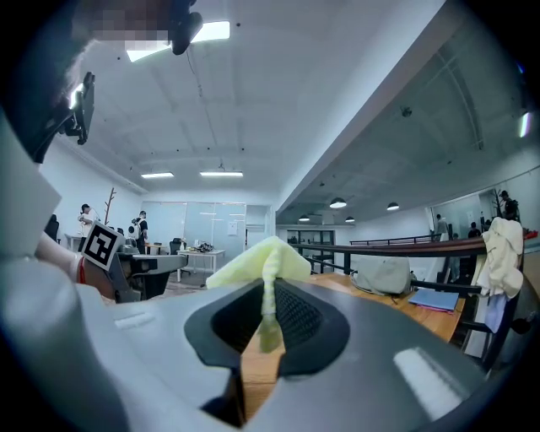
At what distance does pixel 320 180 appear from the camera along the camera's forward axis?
4258mm

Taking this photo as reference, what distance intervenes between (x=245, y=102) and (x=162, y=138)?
2671 millimetres

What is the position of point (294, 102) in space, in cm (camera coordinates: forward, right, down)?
(204.0, 51.2, -228.2)

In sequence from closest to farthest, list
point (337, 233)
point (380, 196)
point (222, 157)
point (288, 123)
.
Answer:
1. point (288, 123)
2. point (222, 157)
3. point (380, 196)
4. point (337, 233)

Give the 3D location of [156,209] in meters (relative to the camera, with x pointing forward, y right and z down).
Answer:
(3.783, -4.161, -0.219)

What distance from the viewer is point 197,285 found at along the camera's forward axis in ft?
7.864

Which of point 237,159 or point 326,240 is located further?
point 326,240

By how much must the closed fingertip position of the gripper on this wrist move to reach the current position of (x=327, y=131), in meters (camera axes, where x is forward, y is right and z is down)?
(1.244, 0.742, -1.119)

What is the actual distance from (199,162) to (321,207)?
5.684 meters

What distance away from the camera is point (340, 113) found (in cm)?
106.3

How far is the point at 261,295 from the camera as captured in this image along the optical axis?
96 millimetres

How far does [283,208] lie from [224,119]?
9.937ft

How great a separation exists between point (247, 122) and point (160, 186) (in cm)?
402.1

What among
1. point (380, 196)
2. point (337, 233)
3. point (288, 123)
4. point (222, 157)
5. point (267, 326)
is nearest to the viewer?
point (267, 326)

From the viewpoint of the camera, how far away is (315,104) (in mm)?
1552

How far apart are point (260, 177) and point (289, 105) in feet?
8.542

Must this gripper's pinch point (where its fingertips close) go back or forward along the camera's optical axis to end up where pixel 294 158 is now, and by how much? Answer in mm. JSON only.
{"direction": "forward", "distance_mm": 2553}

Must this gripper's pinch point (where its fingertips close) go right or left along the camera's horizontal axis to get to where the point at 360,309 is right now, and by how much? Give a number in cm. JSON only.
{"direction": "right", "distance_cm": 5.6}

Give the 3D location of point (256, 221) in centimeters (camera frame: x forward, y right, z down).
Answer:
(459.3, -48.7, 21.5)

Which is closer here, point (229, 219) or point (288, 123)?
point (288, 123)

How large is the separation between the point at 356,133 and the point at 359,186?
4.152 meters

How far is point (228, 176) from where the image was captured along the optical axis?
4.300m

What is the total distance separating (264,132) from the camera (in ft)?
9.373

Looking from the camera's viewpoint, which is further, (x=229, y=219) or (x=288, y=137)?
(x=229, y=219)

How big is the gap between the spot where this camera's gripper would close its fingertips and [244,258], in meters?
0.022

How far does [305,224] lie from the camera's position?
603.6cm

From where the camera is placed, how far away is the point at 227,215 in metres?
4.144
